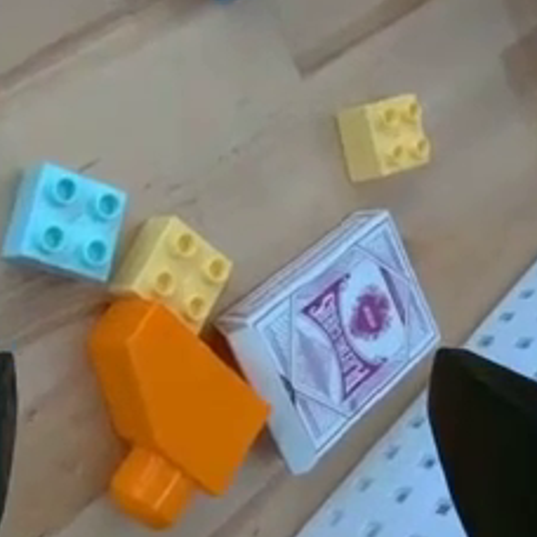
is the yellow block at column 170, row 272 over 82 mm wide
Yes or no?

no

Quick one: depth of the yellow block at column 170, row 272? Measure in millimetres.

263 mm

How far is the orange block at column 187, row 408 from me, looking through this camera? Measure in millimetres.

254 mm

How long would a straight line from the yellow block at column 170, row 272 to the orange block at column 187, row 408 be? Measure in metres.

0.046 m

